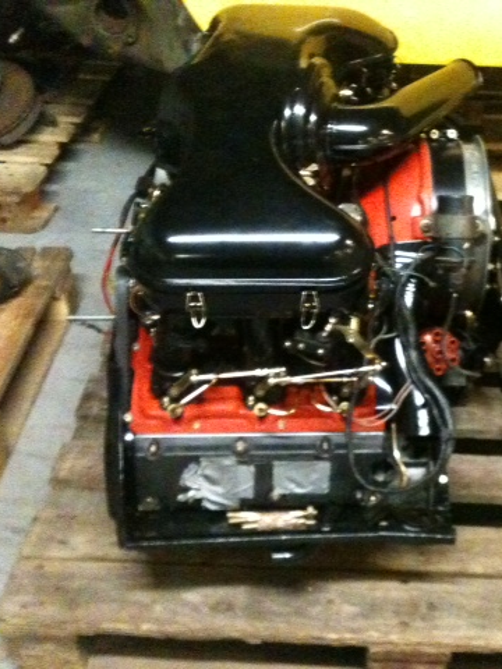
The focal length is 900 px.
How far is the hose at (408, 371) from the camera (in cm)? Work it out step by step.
Endpoints: (380, 256), (398, 501)
Physical span ≈ 35.5 cm
Apparent span = sqrt((398 - 380)^2 + (501 - 256)^2) = 246 px
Distance from the camera = focal length * physical span / apparent span = 900 * 35.5 / 246 = 129.9 cm
